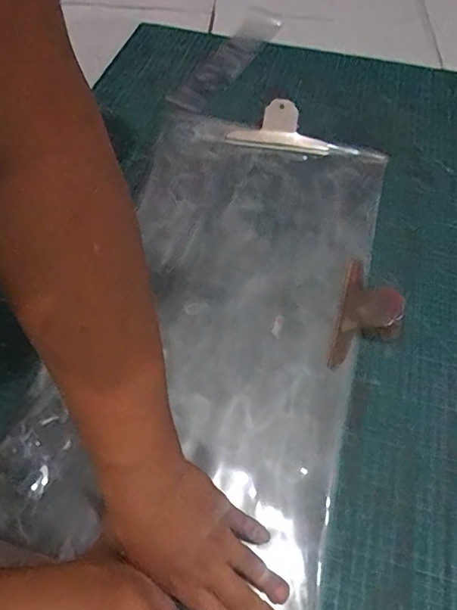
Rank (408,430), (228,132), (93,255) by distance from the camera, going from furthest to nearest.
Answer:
(228,132) → (408,430) → (93,255)

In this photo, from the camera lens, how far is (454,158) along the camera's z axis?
67.5 centimetres

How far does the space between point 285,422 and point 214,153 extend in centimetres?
37.8

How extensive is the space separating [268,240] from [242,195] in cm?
7.8

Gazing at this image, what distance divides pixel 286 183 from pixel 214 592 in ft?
1.55

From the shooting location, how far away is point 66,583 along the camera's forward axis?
0.972ft

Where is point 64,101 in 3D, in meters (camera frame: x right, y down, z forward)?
(-0.073, -0.090, 0.216)

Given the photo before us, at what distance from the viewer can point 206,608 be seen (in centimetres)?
35.2

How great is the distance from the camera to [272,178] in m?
0.64

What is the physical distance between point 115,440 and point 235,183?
0.44 m

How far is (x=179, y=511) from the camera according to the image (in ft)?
1.07

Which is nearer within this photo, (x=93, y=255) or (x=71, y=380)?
(x=93, y=255)

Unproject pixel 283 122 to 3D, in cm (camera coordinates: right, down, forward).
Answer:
(7.5, -24.9, 66.5)

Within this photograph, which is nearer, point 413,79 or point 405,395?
point 405,395

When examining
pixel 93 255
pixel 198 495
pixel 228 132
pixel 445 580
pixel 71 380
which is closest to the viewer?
pixel 93 255

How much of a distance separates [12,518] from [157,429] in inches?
8.21

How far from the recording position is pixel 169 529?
0.32 metres

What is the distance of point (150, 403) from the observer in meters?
0.30

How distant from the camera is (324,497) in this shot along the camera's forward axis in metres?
0.43

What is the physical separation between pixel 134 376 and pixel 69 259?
8.6cm

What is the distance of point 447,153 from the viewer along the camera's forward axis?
2.234 feet

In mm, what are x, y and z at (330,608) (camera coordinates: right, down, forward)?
(80, 240, 385)

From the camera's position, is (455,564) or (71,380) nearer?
(71,380)
